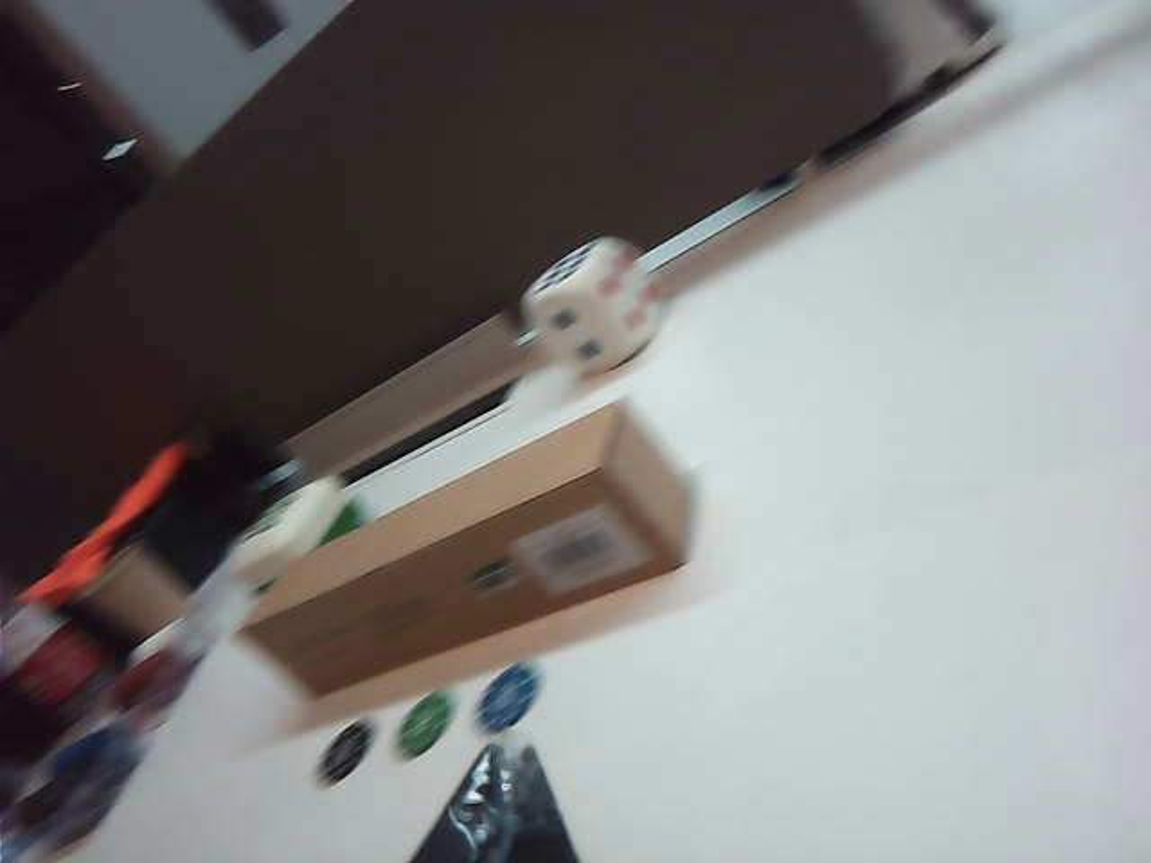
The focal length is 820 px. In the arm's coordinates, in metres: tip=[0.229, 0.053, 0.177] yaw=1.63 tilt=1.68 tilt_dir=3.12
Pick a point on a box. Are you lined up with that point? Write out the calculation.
Box: pixel (569, 520)
Where the gripper would land, going straight down: below the picture
Error right in the picture: about -0.071 m
Error up in the picture: about 0.266 m
Picture right, in the arm's axes = (cos(yaw), sin(yaw)) = (cos(1.63), sin(1.63)) = (-0.059, 0.998)
Picture up, in the arm's axes = (-sin(yaw), cos(yaw)) = (-0.998, -0.059)
Move = error right * picture right + error up * picture up = -0.071 * (-0.059, 0.998) + 0.266 * (-0.998, -0.059) = (-0.261, -0.087) m
Target = tip + move = (0.229, 0.053) + (-0.261, -0.087) = (-0.032, -0.034) m
Length of the move = sqrt((-0.261)^2 + (-0.087)^2) = 0.275 m
Lined up (within 0.02 m)? 0.275 >= 0.02, so no
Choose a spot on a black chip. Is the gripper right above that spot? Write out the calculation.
Black chip: pixel (349, 747)
Where the gripper would land, going straight down: below the picture
Error right in the picture: about -0.255 m
Error up in the picture: about 0.269 m
Picture right, in the arm's axes = (cos(yaw), sin(yaw)) = (cos(1.63), sin(1.63)) = (-0.059, 0.998)
Picture up, in the arm's axes = (-sin(yaw), cos(yaw)) = (-0.998, -0.059)
Move = error right * picture right + error up * picture up = -0.255 * (-0.059, 0.998) + 0.269 * (-0.998, -0.059) = (-0.253, -0.270) m
Target = tip + move = (0.229, 0.053) + (-0.253, -0.270) = (-0.024, -0.217) m
Length of the move = sqrt((-0.253)^2 + (-0.270)^2) = 0.370 m
Lined up (within 0.02 m)? 0.370 >= 0.02, so no
